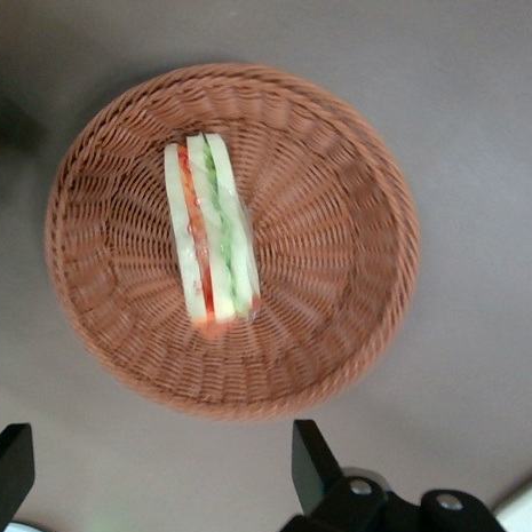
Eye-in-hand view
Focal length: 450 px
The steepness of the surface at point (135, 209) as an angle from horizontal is 4°.
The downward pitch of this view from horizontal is 70°.
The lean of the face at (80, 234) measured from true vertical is 30°.
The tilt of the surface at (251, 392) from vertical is 33°.
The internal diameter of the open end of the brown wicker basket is 27.3 centimeters.
